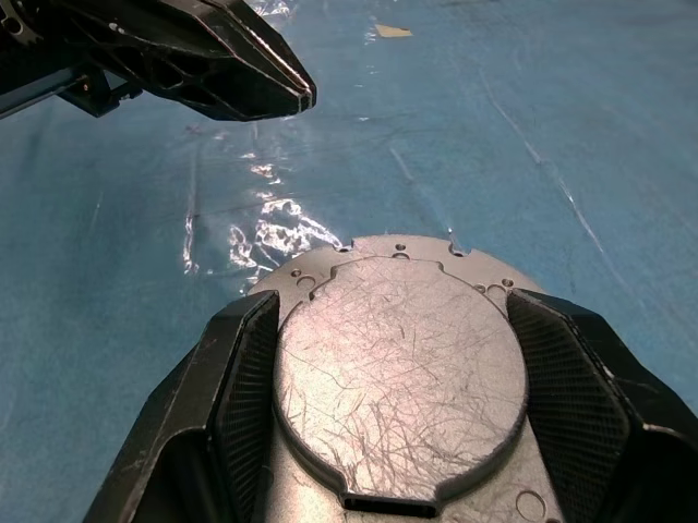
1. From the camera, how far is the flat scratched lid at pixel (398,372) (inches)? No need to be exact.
roughly 3 inches
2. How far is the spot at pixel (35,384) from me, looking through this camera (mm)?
roughly 148 millimeters
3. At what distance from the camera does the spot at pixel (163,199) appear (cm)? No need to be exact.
roughly 21 centimeters
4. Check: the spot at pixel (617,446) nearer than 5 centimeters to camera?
no
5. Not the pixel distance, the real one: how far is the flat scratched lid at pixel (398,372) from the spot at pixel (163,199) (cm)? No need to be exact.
roughly 17 centimeters
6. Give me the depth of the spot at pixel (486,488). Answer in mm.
roughly 75 millimeters
